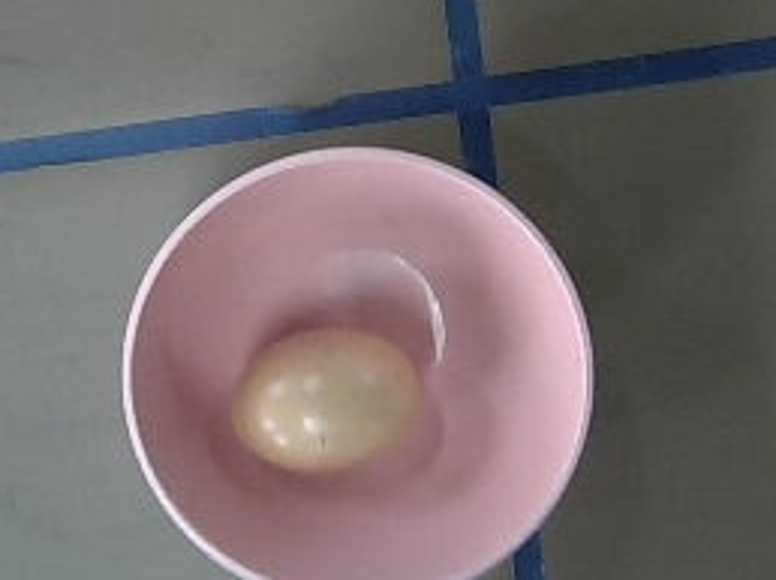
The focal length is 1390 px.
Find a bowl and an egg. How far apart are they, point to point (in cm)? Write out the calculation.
Bowl: pixel (377, 241), depth ≈ 43.7 cm
Egg: pixel (332, 395), depth ≈ 41.8 cm
Difference across the image ≈ 4.8 cm
Depth difference = 43.7 - 41.8 = 1.9 cm
Total distance = sqrt(difference across the image^2 + depth difference^2) = sqrt(4.8^2 + 1.9^2) = 5.2 cm
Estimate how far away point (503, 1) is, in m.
0.433
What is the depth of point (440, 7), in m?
0.434
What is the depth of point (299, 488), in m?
0.441
